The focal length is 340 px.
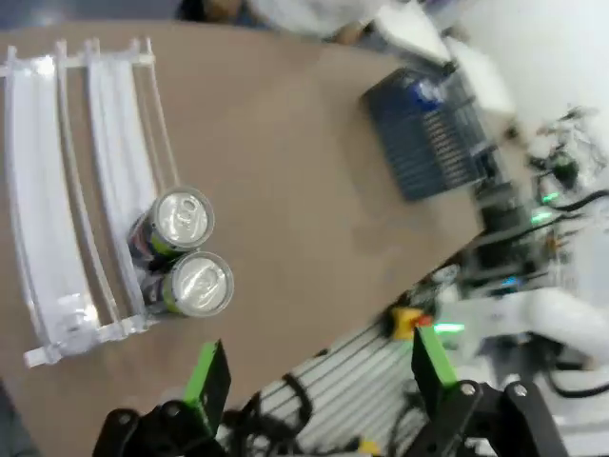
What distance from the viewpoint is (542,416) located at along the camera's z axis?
8.6 cm

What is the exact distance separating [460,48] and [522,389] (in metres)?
3.02

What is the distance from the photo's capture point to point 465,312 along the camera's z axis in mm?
884

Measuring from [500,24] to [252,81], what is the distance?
174.40 inches

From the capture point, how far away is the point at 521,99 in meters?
3.45

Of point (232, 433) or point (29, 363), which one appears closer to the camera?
point (29, 363)

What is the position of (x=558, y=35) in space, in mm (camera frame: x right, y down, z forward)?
(2944, -2509, 2762)

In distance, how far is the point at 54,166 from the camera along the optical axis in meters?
0.32

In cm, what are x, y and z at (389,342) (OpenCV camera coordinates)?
(19.8, 24.1, 82.7)

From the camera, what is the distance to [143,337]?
0.36 meters

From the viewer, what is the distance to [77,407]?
0.957ft

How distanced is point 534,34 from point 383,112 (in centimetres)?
409.7

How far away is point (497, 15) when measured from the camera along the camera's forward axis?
320.1 centimetres

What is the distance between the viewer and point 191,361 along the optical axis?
0.39m

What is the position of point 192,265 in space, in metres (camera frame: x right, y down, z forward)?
(-0.098, 0.016, 0.274)

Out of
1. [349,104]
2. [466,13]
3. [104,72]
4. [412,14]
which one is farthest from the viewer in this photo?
[466,13]

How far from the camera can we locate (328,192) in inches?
23.90

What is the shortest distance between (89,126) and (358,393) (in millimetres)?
725

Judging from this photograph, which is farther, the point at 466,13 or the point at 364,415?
the point at 466,13

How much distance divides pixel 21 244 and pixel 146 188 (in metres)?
0.17

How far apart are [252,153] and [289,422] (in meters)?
0.50

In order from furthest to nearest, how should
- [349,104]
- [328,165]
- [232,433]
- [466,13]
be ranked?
[466,13], [349,104], [328,165], [232,433]

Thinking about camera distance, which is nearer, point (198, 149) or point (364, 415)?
point (198, 149)
